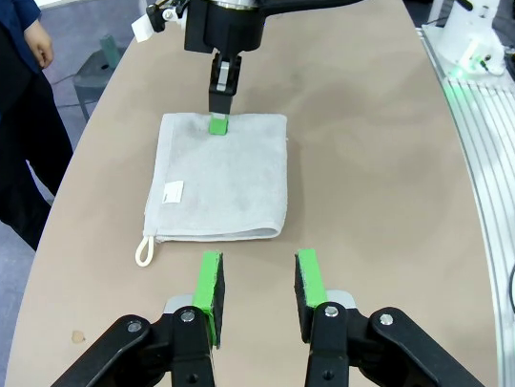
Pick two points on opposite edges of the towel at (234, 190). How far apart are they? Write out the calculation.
Actual size ≈ 17.4 cm
Opposite edges: (151, 190), (286, 190)
Size in the image = 286 - 151 = 135 px
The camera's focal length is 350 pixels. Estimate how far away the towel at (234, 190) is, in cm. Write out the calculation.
Depth = focal length * actual size / size in the image = 350 * 17.4 / 135 = 45.1 cm
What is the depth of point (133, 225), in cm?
42.0
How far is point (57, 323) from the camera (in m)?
0.347
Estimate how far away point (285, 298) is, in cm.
36.4
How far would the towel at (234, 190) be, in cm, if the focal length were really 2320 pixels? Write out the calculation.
Depth = focal length * actual size / size in the image = 2320 * 17.4 / 135 = 299.0 cm
